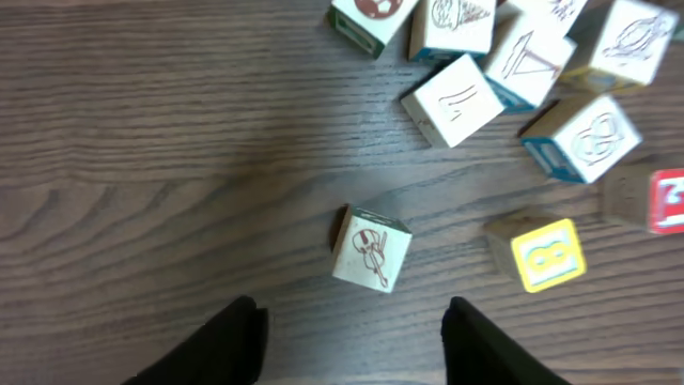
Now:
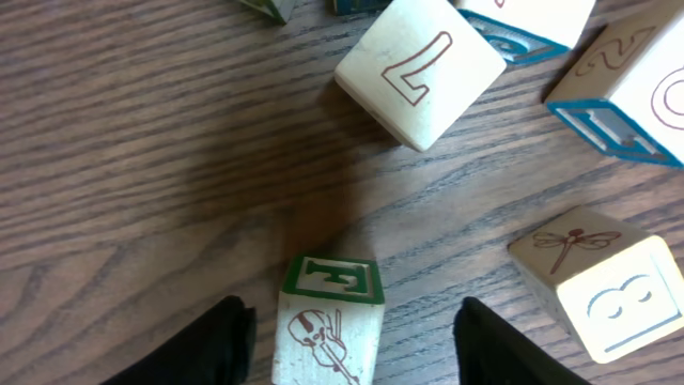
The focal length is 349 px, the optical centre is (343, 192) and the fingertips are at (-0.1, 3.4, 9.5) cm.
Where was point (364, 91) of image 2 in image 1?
[426, 107]
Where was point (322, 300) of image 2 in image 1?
[377, 225]
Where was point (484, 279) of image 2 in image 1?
[466, 244]
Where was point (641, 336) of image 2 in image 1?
[554, 278]
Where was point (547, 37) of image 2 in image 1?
[525, 99]
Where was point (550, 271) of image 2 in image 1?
[509, 234]
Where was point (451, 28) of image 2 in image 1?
[478, 84]
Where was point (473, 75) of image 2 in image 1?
[484, 111]
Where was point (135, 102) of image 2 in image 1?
[268, 86]
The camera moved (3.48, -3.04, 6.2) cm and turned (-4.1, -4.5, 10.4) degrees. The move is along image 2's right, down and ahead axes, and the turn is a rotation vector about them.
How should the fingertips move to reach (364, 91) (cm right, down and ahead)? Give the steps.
In image 1: (426, 107)
Lens distortion: small
Without the rotation = (426, 107) rotated by (4.1, 4.5, -10.4) degrees = (438, 61)
Disparity in x = 438 − 364 = 74 px
Pixels from centre = 438 − 343 = 95 px
Depth = (focal length × move right − pixels from centre × move ahead) ÷ disparity = (349 × 3.48 − 95 × 6.2) ÷ 74 = (1214.52 − 589) ÷ 74 = 625.52 ÷ 74 = 8.5 cm
Right of the camera = (x − centre x) × depth ÷ focal length = (364 − 343) × 8.5 ÷ 349 = 0.5 cm
Down from the camera = (y − centre y) × depth ÷ focal length = (91 − 192) × 8.5 ÷ 349 = -2.5 cm
From the fingertips = (right, down, depth) − fingertips = (0.5, -2.5, 8.5) − (-0.1, 3.4, 9.5) = (0.6, -5.9, -1.0) cm
If I closed now, would that point be between the fingertips? no
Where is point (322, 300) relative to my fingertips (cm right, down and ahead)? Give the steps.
In image 1: (377, 225)
Lens distortion: small
Without the rotation = (377, 225) rotated by (4.1, 4.5, -10.4) degrees = (408, 191)
Disparity in y = 191 − 300 = -109 px
Pixels from centre = 191 − 192 = -1 px
Depth = (focal length × move down − pixels from centre × move ahead) ÷ disparity = (349 × (-3.04) − (-1) × 6.2) ÷ (-109) = (-1060.96 − (-6.2)) ÷ (-109) = -1054.76 ÷ (-109) = 9.7 cm
Right of the camera = (x − centre x) × depth ÷ focal length = (322 − 343) × 9.7 ÷ 349 = -0.6 cm
Down from the camera = (y − centre y) × depth ÷ focal length = (300 − 192) × 9.7 ÷ 349 = 3.0 cm
From the fingertips = (right, down, depth) − fingertips = (-0.6, 3.0, 9.7) − (-0.1, 3.4, 9.5) = (-0.5, -0.4, 0.2) cm
If I closed now, would that point be between the fingertips? yes
